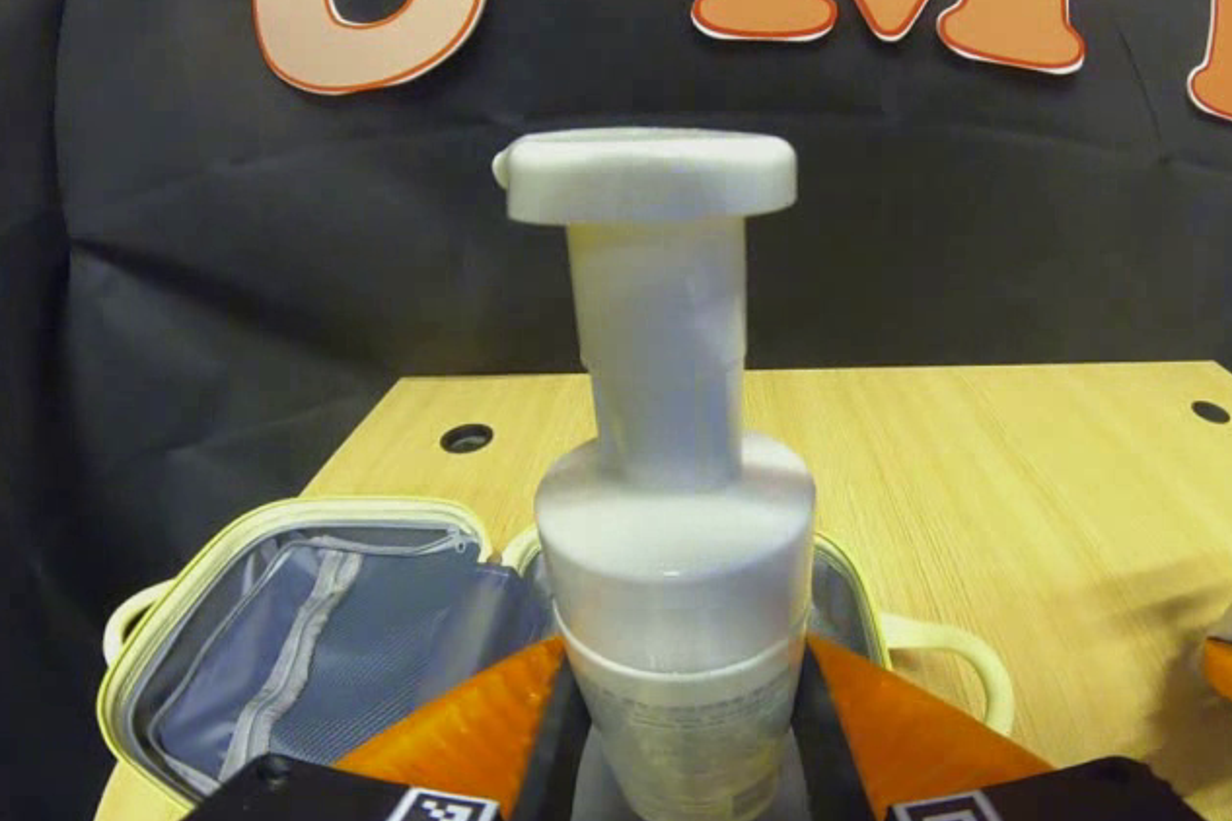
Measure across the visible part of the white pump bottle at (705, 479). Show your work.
Real span ≈ 4.4 cm
Edge pixels: (539, 489), (811, 473)
Span in the image = √((811 − 539)² + (489 − 473)²) = 272 px
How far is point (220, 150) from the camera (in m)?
0.482
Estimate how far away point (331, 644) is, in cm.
31.3
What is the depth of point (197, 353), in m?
0.610
